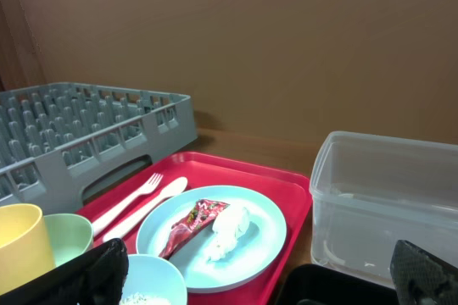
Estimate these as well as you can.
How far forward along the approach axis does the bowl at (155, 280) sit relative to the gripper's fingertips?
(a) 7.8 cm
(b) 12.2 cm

(b) 12.2 cm

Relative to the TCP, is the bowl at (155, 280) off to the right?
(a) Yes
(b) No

(b) No

